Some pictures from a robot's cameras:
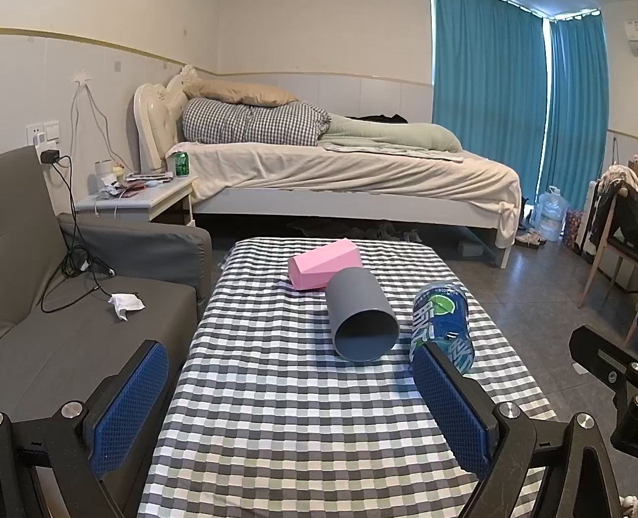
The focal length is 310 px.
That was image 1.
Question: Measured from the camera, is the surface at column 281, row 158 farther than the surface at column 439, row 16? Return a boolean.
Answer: false

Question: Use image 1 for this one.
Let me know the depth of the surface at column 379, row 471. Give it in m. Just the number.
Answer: 0.206

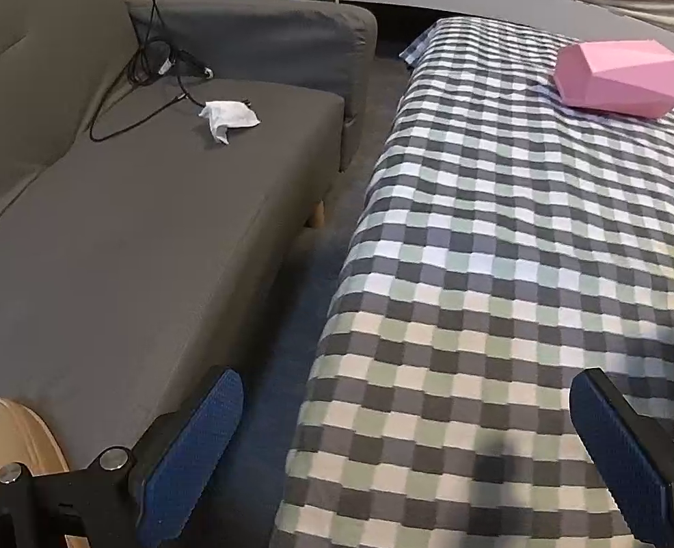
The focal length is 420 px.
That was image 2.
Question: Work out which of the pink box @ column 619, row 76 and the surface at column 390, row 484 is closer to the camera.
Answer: surface at column 390, row 484

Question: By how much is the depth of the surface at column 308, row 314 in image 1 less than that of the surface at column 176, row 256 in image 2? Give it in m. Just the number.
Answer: 0.063

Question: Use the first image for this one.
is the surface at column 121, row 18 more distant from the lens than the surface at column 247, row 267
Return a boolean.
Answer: true

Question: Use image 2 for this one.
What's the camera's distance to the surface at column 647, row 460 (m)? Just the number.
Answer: 0.061

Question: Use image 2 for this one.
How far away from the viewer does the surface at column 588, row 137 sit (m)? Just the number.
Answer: 0.233

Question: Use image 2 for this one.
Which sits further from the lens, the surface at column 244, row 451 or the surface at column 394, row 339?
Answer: surface at column 244, row 451

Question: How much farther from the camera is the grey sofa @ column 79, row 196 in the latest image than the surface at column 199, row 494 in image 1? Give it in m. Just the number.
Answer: 0.369

